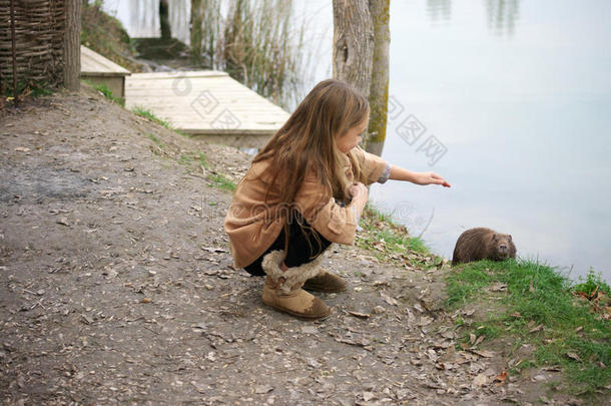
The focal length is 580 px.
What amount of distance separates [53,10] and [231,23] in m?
5.01

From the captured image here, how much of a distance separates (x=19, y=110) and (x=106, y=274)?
8.50 feet

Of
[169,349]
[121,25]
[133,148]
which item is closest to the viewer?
[169,349]

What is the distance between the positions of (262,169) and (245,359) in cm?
84

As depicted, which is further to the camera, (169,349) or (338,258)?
(338,258)

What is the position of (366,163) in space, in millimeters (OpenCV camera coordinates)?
(319, -206, 3035)

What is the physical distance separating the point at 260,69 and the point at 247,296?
7.04m

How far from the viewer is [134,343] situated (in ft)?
8.20

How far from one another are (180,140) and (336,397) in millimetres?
3663

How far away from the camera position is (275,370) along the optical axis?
8.05ft

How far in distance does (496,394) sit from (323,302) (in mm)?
945

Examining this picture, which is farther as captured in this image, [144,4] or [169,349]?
[144,4]

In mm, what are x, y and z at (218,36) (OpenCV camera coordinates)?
(-1542, -2959, 10250)

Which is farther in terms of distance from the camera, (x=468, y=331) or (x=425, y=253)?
(x=425, y=253)

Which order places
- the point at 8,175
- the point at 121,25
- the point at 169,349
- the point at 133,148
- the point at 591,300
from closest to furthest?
the point at 169,349
the point at 591,300
the point at 8,175
the point at 133,148
the point at 121,25

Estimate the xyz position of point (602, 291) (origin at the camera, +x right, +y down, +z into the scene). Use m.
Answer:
(1.70, 0.50, 3.30)

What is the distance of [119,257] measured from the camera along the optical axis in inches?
123

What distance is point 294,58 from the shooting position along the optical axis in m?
9.28

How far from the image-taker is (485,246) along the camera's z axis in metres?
3.48

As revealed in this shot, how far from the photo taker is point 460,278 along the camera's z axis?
319 cm

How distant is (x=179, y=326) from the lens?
2666 mm

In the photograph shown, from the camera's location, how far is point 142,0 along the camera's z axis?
12.8 m

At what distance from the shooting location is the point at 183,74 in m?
8.53
